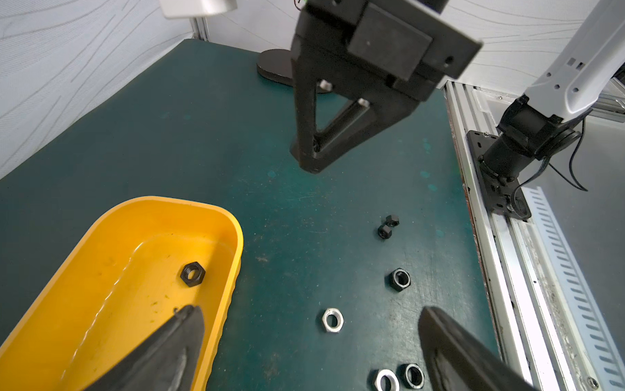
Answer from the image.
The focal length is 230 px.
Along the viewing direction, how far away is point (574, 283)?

33 centimeters

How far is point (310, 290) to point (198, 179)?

24 centimeters

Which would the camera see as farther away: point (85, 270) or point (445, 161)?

Point (445, 161)

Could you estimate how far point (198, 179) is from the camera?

37 centimeters

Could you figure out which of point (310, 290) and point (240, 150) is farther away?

Point (240, 150)

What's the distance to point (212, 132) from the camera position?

43 centimeters

